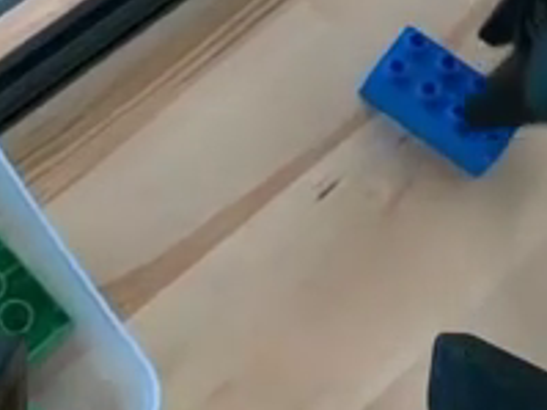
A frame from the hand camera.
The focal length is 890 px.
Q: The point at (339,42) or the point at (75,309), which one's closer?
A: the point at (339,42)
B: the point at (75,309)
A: B
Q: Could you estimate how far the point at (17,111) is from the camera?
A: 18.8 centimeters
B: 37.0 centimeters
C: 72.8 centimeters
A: B
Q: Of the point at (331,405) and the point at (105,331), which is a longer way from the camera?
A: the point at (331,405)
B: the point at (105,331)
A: A
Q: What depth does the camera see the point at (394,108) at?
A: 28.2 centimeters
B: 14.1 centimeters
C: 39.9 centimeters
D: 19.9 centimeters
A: C
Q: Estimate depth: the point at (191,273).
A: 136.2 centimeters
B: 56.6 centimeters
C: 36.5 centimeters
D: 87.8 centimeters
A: C
